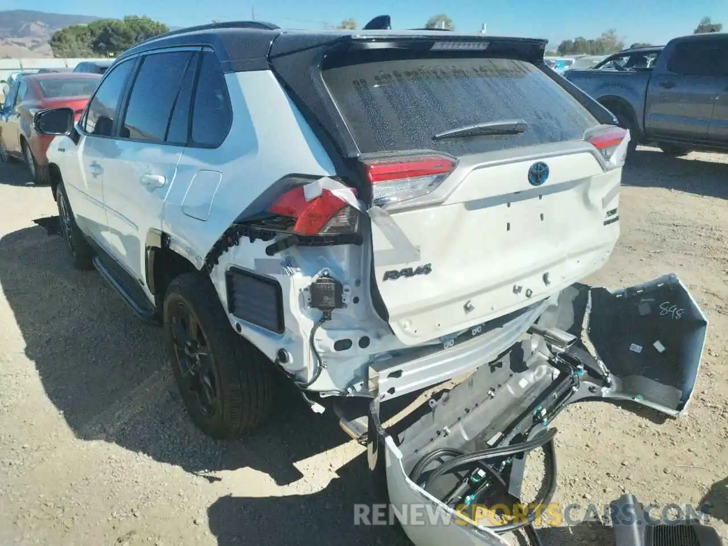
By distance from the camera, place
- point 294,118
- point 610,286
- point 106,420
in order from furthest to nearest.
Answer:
point 610,286 > point 106,420 > point 294,118

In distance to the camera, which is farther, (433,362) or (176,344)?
(176,344)

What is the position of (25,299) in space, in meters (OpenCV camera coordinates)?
(-2.81, 0.22, 4.62)

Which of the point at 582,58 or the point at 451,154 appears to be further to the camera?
the point at 582,58

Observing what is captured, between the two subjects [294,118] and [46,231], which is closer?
[294,118]

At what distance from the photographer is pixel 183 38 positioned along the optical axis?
9.35 ft

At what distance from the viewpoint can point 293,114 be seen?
2.12m

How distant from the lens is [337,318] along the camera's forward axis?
2.04 metres

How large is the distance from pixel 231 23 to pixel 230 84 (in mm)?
659

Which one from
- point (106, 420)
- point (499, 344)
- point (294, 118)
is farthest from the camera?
point (106, 420)

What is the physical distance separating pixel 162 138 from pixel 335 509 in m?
2.05

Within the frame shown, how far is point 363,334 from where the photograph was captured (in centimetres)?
209

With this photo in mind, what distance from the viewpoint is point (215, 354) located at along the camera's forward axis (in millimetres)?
2516

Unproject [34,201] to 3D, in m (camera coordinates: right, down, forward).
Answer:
(-4.70, -1.03, 7.92)

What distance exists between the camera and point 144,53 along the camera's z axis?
3400mm

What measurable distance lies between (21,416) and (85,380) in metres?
0.40

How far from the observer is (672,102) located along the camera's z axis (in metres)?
8.81

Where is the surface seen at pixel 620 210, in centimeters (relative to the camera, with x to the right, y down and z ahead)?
(311, -76, 674)

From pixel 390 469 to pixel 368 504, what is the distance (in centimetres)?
62

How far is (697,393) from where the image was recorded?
3.23 metres

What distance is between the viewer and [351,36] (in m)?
2.11

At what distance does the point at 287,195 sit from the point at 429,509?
46.9 inches

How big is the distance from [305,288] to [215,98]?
110 cm
